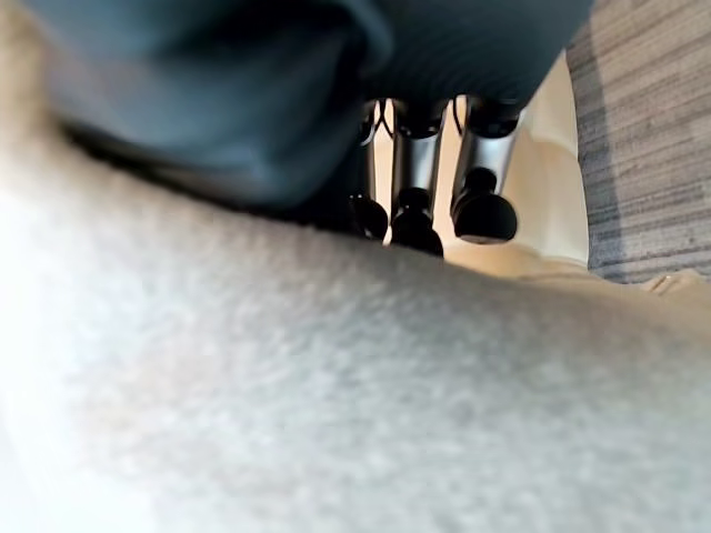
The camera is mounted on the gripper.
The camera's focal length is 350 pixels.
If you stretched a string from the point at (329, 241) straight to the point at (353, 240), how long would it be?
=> 0.5 centimetres
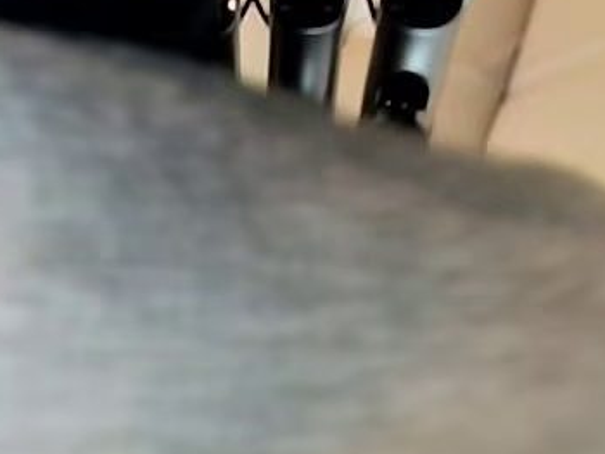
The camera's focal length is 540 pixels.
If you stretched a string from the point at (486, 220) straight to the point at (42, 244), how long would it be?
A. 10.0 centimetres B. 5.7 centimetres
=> B
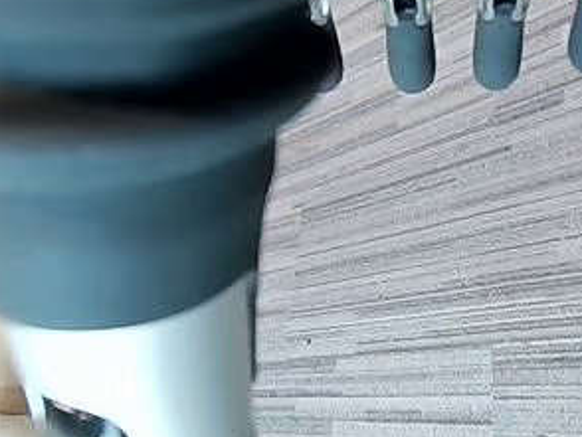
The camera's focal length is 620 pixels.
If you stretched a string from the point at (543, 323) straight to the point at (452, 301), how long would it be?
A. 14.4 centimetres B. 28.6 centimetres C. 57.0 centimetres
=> A
